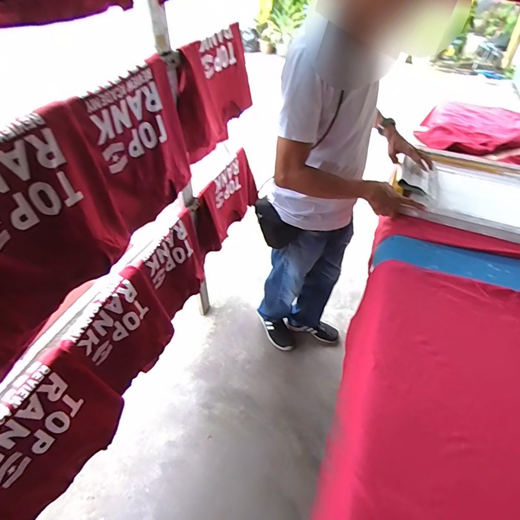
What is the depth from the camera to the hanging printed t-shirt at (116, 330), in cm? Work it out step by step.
Edge pixels: (148, 281), (88, 369)
True span across the line of sight ≈ 33.9 cm
Span in the image = sqrt((148 - 88)^2 + (369 - 281)^2) = 107 px
Focal length ≈ 330 px
Distance = focal length * true span / span in the image = 330 * 33.9 / 107 = 104.6 cm
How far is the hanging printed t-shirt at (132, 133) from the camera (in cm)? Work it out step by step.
Edge pixels: (110, 82), (166, 206)
True span across the line of sight ≈ 37.1 cm
Span in the image = sqrt((166 - 110)^2 + (206 - 82)^2) = 136 px
Distance = focal length * true span / span in the image = 330 * 37.1 / 136 = 90.0 cm
